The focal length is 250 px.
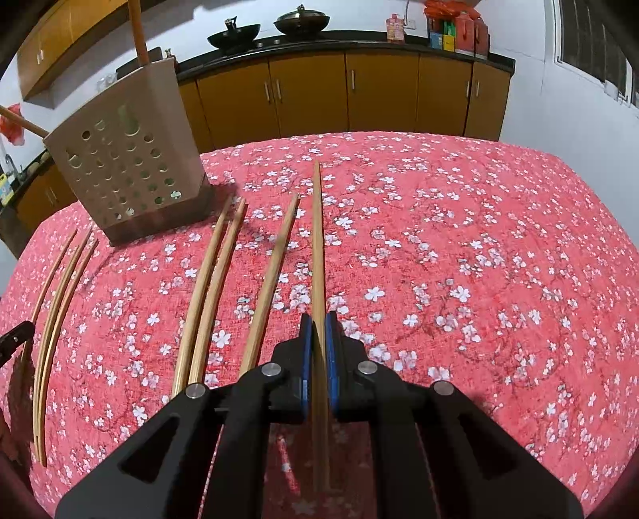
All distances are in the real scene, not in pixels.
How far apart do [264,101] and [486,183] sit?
1200mm

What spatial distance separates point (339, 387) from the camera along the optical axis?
0.067 metres

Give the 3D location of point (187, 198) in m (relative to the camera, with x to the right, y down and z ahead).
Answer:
(-0.112, -0.052, 0.184)

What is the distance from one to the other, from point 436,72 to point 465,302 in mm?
1485

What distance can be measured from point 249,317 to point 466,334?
0.126 meters

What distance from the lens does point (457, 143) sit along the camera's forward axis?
284mm

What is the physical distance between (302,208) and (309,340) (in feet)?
0.419

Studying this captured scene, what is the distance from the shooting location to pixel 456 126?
4.060 feet

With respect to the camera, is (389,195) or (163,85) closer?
(163,85)

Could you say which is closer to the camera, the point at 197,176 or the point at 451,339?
the point at 451,339

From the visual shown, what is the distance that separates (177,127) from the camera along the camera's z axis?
14.9 centimetres

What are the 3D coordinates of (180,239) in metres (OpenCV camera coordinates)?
(-0.118, -0.017, 0.187)

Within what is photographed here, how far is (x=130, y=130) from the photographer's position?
0.400ft

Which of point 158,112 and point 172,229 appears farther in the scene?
point 172,229

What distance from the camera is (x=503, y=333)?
0.112 meters

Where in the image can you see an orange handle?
(137, 32)

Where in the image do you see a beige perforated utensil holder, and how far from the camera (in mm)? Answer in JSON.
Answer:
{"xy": [127, 159], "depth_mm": 138}

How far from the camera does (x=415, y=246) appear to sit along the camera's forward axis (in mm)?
163

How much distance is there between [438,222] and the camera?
0.178 metres
